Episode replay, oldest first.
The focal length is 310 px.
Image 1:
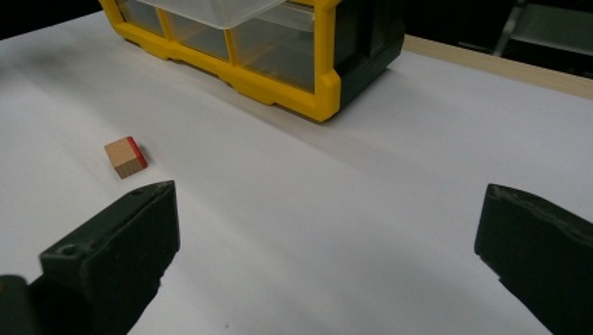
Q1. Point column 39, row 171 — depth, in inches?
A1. 10.8 inches

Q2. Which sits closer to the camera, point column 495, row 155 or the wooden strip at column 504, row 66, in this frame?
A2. point column 495, row 155

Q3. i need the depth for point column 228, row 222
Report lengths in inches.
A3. 9.0 inches

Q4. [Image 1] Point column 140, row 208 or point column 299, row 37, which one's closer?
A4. point column 140, row 208

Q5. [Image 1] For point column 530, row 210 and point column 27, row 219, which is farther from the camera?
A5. point column 27, row 219

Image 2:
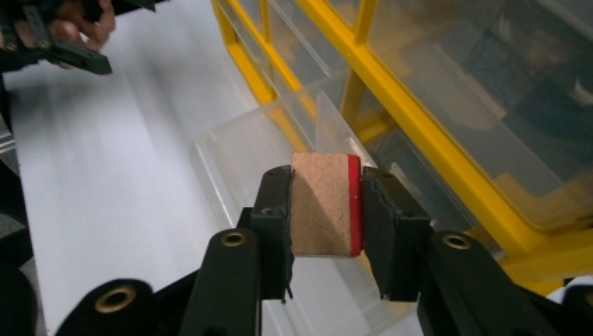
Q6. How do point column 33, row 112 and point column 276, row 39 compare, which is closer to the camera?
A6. point column 276, row 39

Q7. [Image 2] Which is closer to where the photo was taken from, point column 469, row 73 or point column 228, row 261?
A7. point column 228, row 261

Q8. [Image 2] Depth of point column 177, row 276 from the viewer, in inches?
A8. 12.4 inches

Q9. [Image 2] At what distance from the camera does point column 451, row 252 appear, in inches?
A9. 2.4 inches

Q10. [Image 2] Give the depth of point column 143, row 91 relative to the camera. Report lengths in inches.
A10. 16.4 inches

